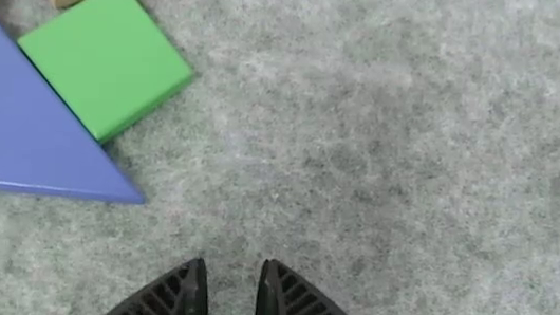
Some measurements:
How wide is the green square at (104, 56), so I know how far to open the claw? (Unit: centimetres)

3.5 centimetres.

What's the range from the camera to the purple-blue triangle at (28, 134)? (Unit: centimetres)

12.8 centimetres.

